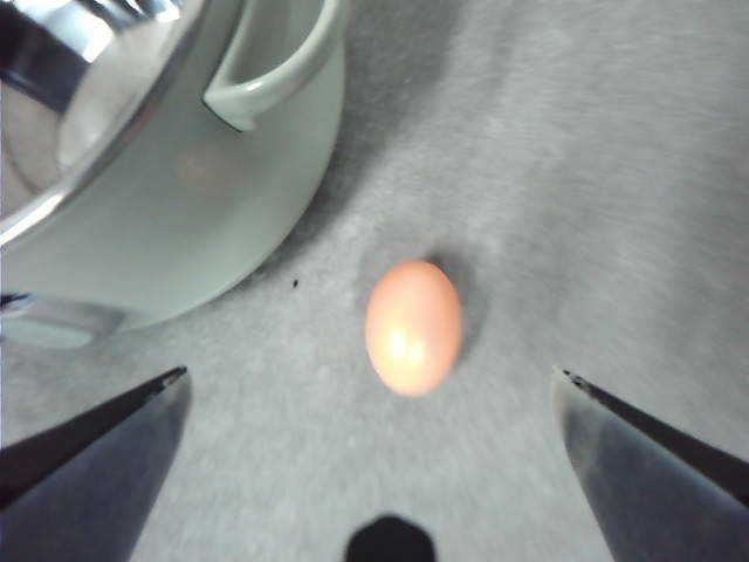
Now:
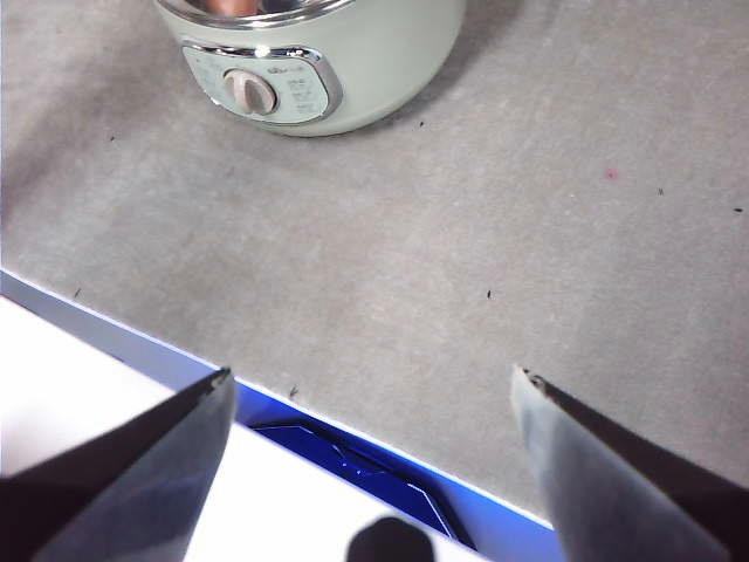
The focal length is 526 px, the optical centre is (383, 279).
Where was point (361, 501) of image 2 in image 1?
out of view
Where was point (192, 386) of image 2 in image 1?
on the gripper
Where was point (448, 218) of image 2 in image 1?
[339, 467]
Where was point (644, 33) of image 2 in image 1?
[665, 105]
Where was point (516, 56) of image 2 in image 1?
[444, 155]
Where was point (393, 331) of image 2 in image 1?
out of view
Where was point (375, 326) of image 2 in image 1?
out of view
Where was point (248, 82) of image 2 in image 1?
out of view
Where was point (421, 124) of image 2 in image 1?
[295, 285]
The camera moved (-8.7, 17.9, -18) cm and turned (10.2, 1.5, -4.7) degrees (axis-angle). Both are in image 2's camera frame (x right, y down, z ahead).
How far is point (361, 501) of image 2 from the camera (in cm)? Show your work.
Match in image 1: out of view, so can't triangulate
Depth ≈ 34.9 cm
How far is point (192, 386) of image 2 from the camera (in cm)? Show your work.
Match in image 1: it moves with the camera, so can't triangulate
Depth ≈ 11.3 cm
